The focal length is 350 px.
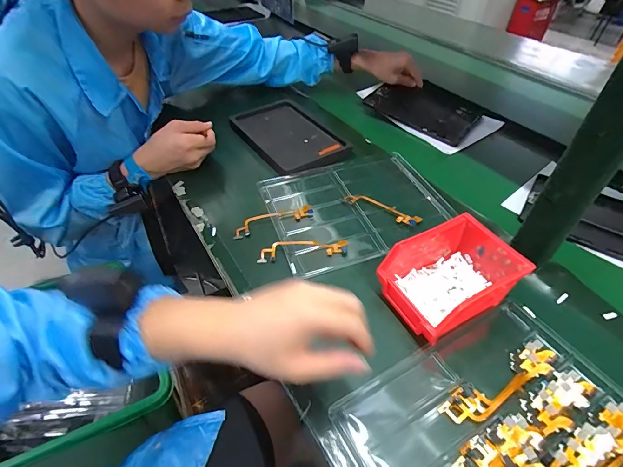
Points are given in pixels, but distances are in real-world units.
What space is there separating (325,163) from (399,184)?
14.1cm

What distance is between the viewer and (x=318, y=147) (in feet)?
2.243

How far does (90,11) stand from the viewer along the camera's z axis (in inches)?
20.95

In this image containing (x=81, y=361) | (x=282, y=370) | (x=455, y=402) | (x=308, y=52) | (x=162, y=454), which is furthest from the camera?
(x=308, y=52)

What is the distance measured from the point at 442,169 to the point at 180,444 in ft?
2.196

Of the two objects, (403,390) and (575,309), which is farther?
(575,309)

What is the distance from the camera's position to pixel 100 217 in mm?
660

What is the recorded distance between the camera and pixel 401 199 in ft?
1.878

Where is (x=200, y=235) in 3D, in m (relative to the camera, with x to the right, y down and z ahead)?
(-0.172, 0.003, 0.535)

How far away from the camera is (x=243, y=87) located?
0.892 metres

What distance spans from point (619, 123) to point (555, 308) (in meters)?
0.224

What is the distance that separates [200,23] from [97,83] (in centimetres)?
32.4

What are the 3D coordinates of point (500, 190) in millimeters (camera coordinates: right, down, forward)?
(370, -85, 679)

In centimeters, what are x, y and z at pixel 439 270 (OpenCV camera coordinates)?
(17.3, 4.9, 47.1)

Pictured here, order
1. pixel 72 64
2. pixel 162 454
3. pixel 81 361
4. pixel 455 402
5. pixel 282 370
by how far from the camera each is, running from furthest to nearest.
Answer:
1. pixel 72 64
2. pixel 162 454
3. pixel 455 402
4. pixel 81 361
5. pixel 282 370

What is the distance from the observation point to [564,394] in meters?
0.355

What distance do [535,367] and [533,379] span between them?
0.53 inches

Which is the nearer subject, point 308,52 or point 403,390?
point 403,390

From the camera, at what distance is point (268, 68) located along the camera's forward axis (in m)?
0.876

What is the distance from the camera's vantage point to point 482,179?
690 millimetres

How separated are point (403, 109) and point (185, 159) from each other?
51.4cm

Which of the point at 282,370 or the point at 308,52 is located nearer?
the point at 282,370

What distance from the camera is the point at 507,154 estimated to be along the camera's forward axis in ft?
3.050
